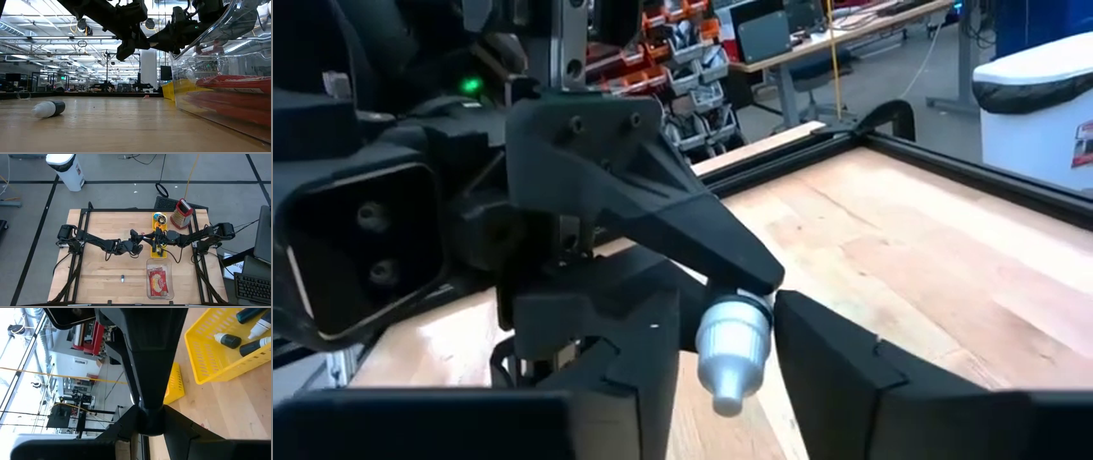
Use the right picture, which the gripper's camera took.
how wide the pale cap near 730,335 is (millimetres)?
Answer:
16 millimetres
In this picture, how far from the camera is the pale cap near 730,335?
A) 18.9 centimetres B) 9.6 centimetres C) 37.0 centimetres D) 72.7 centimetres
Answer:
B)
